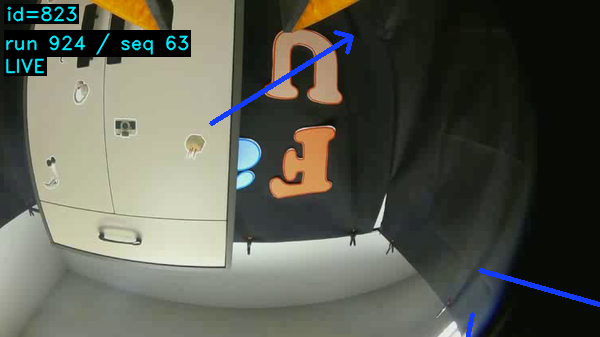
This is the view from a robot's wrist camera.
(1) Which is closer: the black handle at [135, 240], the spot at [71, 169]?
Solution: the spot at [71, 169]
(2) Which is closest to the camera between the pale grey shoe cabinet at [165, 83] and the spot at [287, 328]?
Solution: the pale grey shoe cabinet at [165, 83]
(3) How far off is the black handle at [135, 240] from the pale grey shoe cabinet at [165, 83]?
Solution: 38.9 cm
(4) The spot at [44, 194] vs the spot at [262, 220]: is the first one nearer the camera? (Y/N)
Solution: Y
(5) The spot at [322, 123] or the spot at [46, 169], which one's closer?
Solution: the spot at [46, 169]
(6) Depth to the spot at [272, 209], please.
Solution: 124.3 cm
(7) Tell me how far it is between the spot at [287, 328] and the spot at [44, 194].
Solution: 236.6 cm
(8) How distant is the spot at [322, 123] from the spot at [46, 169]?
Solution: 108.2 cm
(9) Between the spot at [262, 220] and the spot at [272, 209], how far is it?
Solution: 8.5 cm
